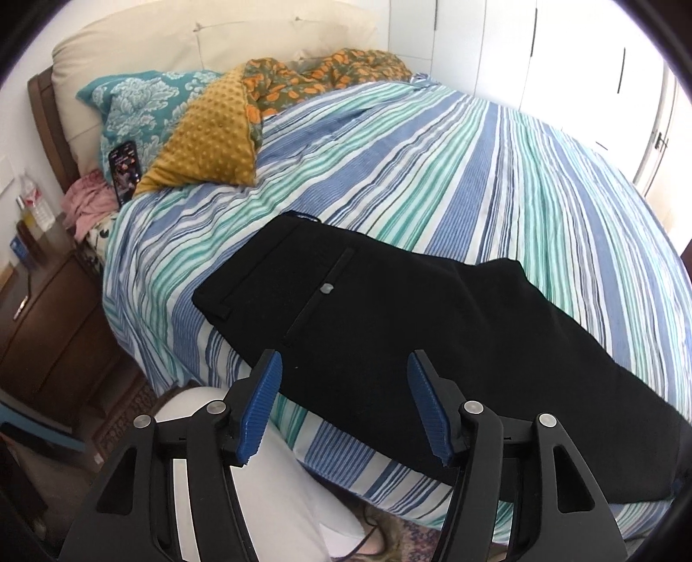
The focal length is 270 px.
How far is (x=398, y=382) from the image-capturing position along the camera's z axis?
19.5 cm

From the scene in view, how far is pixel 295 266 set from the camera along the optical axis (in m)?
0.246

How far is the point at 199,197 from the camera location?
38.7 cm

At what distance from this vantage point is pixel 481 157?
51.3 centimetres

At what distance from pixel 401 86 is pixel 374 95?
255 mm

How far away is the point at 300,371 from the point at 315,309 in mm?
54

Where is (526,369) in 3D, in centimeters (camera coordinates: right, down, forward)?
(17.3, 7.8, 19.8)

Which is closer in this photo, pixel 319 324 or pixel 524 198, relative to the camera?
pixel 319 324

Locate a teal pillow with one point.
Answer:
(143, 104)

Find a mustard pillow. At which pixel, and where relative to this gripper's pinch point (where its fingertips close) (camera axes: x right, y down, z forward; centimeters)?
(208, 143), offset (-23.1, -28.2, 23.5)

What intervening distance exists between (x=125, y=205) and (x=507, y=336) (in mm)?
573

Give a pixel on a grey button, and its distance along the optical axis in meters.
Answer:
[327,288], 0.234 meters

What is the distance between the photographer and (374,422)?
0.176 metres

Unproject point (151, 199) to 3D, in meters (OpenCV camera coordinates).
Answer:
(-0.335, -0.152, 0.358)

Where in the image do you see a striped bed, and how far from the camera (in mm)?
(454, 173), 443 mm

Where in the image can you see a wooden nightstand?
(48, 316)

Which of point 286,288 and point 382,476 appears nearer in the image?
point 382,476

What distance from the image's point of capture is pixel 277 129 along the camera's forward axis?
0.482 metres

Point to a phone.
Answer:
(126, 171)

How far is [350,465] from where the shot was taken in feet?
0.603

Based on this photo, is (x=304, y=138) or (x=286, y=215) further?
(x=304, y=138)

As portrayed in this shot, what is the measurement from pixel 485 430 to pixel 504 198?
0.477m

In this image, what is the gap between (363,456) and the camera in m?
0.180
